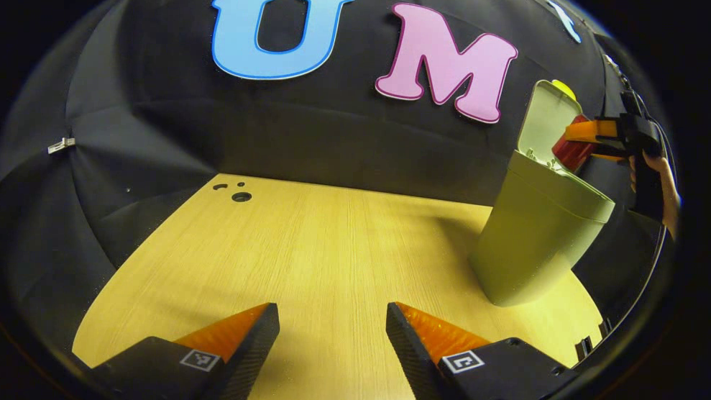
Report the depth value at pixel [192, 169].
1: 1213 mm
2: 564 mm

2

Of pixel [503, 134] and pixel [269, 289], which lies nearer to the camera?
1: pixel [269, 289]
2: pixel [503, 134]

1

If you measured from the camera, would pixel [397, 291] or pixel [428, 359] be closer?
1: pixel [428, 359]
2: pixel [397, 291]

1

does the camera sit more than 1000 mm from pixel [367, 152]
1: Yes
2: No

2

Tell me the distance between the camera and pixel [274, 232].
1: 797 mm
2: 446 mm

2

What is the direct line distance between pixel [367, 152] and pixel [274, 232]?
1: 1092 mm
2: 328 mm
3: 490 mm
4: 731 mm

2

